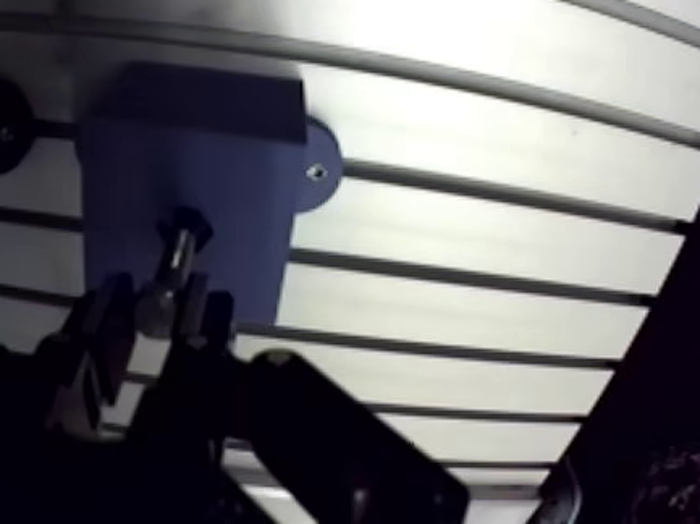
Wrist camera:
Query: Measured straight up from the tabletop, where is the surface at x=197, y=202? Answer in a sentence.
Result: It's 2.7 inches up.
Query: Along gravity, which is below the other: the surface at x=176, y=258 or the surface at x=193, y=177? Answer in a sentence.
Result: It's the surface at x=193, y=177.
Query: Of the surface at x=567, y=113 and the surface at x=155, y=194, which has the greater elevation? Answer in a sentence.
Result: The surface at x=155, y=194 is higher.
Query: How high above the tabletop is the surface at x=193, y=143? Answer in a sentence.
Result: Its height is 2.7 inches.
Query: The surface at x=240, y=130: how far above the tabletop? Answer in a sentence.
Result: Its height is 2.5 inches.
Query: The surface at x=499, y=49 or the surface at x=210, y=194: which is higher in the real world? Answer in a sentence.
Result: The surface at x=210, y=194 is higher.
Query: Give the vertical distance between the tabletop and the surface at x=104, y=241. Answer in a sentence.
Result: It's 2.8 inches up.
